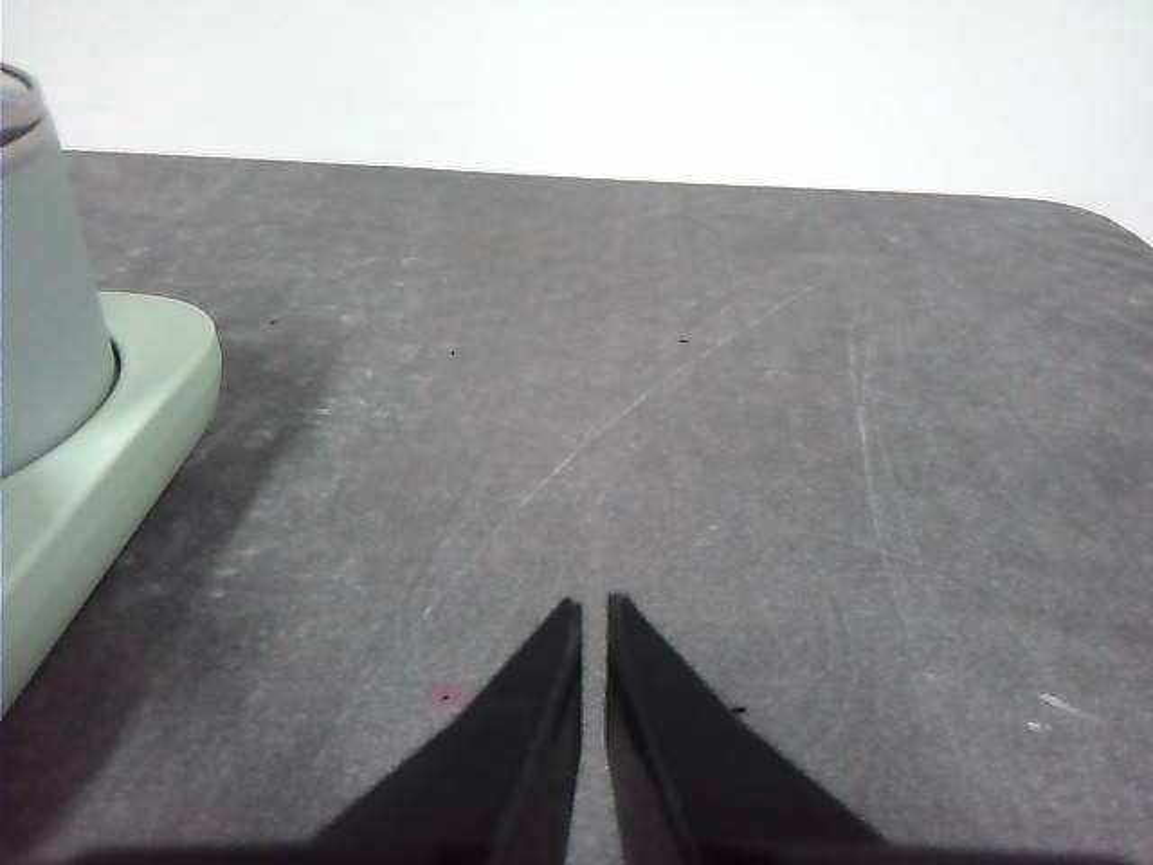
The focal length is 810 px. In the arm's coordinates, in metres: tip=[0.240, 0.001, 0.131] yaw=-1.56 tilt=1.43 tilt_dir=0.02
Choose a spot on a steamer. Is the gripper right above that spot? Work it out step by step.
Steamer: at (40, 287)
Spot straight below the gripper: below the picture
Gap right in the picture ≈ -0.161 m
Gap up in the picture ≈ 0.132 m
Picture right, in the arm's axes = (cos(yaw), sin(yaw)) = (cos(-1.56), sin(-1.56)) = (0.011, -1.000)
Picture up, in the arm's axes = (-sin(yaw), cos(yaw)) = (1.000, 0.011)
Move = gap right × picture right + gap up × picture up = -0.161 × (0.011, -1.000) + 0.132 × (1.000, 0.011) = (0.130, 0.162) m
New position = tip + move = (0.240, 0.001) + (0.130, 0.162) = (0.370, 0.163) m
Length of the move = √(0.130² + 0.162²) = 0.208 m
Lined up (within 0.02 m)? 0.208 ≥ 0.02, so no
